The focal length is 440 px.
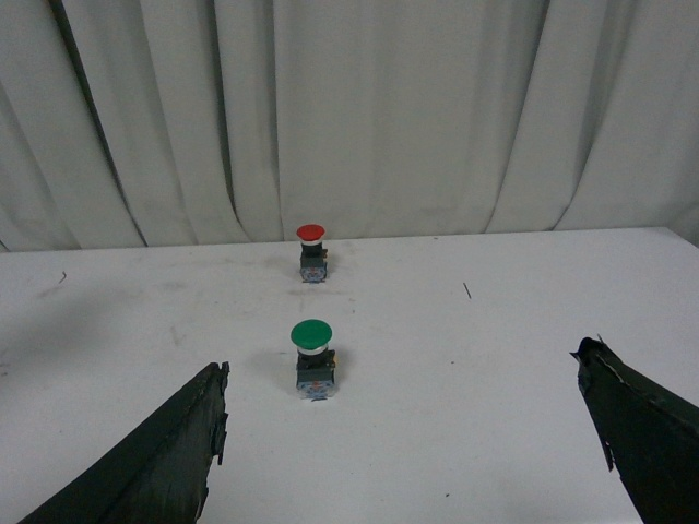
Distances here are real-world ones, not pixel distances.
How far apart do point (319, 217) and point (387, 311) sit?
0.698 feet

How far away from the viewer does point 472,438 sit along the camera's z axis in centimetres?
38.5

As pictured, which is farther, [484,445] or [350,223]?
[350,223]

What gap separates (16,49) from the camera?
1.730ft

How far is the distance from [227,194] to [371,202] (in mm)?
216

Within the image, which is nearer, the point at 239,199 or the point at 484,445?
the point at 484,445

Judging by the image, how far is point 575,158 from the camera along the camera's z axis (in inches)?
24.88

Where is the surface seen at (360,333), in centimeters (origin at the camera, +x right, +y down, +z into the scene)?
(1.2, 7.8, 51.2)

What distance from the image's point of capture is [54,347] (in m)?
0.506

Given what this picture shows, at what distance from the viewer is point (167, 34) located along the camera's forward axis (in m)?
0.511

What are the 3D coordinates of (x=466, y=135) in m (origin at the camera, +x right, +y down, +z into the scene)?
(0.163, -0.185, 0.609)

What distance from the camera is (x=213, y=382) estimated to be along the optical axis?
94mm

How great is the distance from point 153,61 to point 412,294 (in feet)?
1.429

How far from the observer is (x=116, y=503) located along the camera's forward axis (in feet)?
0.200

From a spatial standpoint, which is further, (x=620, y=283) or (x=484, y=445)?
(x=620, y=283)

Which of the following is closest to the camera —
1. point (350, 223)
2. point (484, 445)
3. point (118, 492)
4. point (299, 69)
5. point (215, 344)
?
point (118, 492)

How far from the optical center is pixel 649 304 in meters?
0.548

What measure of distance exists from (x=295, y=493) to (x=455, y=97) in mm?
503

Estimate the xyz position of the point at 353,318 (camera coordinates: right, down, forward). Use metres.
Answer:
(0.004, 0.063, 0.537)

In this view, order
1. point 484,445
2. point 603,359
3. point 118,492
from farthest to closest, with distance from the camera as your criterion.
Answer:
point 484,445
point 603,359
point 118,492

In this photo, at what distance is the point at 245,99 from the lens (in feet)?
1.852

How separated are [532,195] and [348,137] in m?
0.299

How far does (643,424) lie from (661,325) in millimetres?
538
